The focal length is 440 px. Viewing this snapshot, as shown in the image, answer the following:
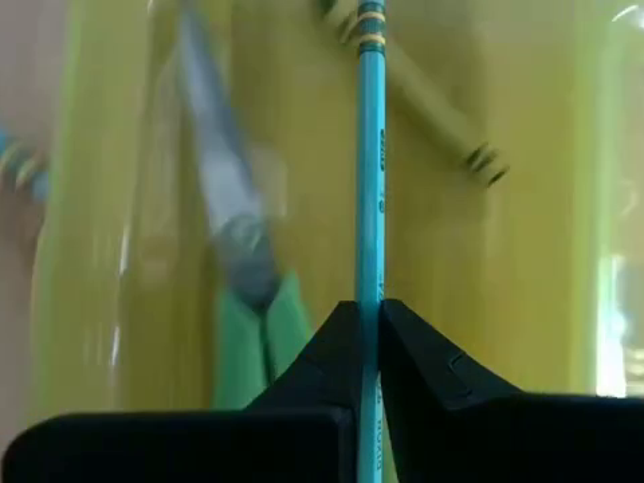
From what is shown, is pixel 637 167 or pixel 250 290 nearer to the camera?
pixel 250 290

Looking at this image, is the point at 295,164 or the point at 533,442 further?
the point at 295,164

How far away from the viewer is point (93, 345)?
137mm

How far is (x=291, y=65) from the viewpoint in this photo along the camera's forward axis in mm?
149

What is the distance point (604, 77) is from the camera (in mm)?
165

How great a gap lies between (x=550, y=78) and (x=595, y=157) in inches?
1.35

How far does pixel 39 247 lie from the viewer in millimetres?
137

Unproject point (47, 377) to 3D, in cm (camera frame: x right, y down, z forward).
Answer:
(-8.5, 4.2, 13.5)

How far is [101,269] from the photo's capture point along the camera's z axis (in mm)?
139

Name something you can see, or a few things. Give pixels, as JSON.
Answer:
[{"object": "thin teal pencil", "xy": [370, 160]}]

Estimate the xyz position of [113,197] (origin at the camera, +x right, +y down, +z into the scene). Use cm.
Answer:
(-6.7, -1.4, 14.0)

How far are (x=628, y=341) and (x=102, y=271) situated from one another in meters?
0.189

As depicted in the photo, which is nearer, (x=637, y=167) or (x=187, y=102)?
(x=187, y=102)

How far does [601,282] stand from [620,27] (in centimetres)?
9.9

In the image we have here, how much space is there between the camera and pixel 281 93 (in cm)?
14.8

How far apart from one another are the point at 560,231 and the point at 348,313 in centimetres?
10.6

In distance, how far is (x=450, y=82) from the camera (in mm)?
156

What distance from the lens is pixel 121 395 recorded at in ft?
0.449
